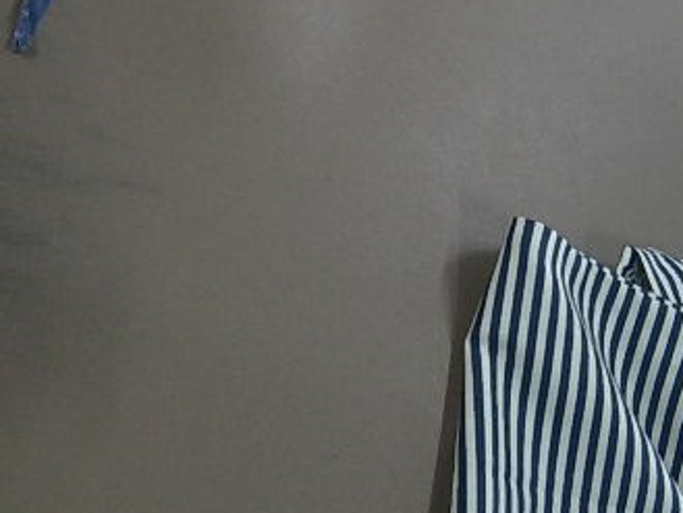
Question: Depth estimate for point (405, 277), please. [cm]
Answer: 32.3

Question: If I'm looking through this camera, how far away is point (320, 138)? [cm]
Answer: 32.6

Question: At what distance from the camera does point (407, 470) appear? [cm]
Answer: 30.2

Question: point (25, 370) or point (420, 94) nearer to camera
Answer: point (25, 370)

